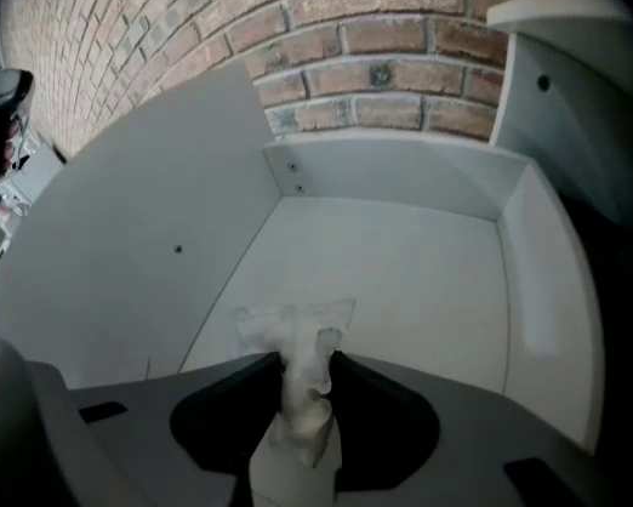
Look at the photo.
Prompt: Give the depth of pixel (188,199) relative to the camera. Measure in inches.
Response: 5.7

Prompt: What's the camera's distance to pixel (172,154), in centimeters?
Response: 12.4

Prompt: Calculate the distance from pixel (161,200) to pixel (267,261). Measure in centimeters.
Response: 11.6

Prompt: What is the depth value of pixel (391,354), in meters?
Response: 0.116

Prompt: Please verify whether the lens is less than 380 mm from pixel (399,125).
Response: yes

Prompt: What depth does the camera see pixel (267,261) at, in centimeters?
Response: 18.9

